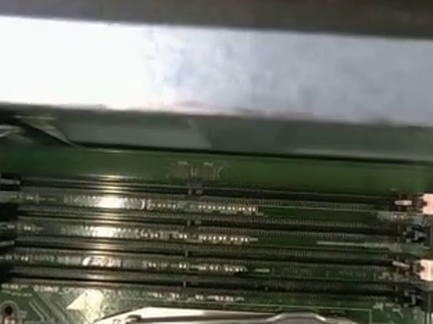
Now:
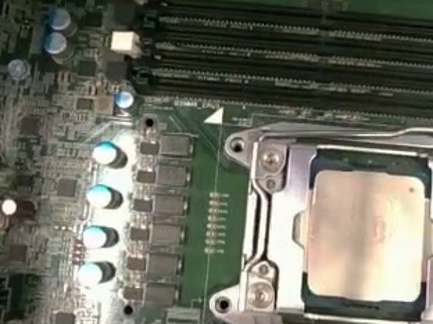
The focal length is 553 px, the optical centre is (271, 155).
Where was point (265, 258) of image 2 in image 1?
out of view
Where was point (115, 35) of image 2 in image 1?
out of view
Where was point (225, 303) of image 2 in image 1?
out of view
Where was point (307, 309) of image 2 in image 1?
out of view
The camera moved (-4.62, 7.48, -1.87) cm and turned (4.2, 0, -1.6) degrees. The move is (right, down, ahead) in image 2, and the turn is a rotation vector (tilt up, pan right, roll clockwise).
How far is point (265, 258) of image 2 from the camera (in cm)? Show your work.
Match in image 1: out of view, so can't triangulate
Estimated depth: about 18.8 cm
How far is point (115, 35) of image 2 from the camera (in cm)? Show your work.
Match in image 1: out of view, so can't triangulate
Estimated depth: about 18.3 cm
